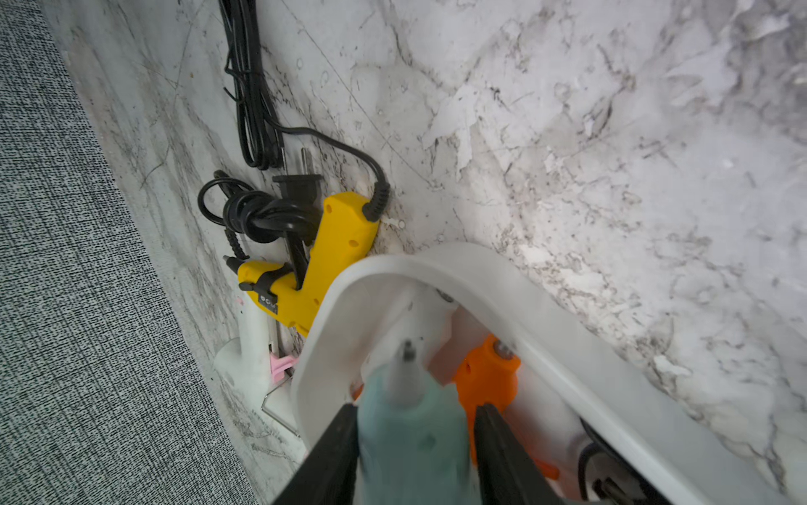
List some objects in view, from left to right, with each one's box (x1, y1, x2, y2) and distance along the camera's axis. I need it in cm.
1. black cable: [197, 170, 322, 289], 18.4 cm
2. black cable: [219, 0, 390, 222], 18.3 cm
3. yellow glue gun: [225, 191, 379, 337], 15.6 cm

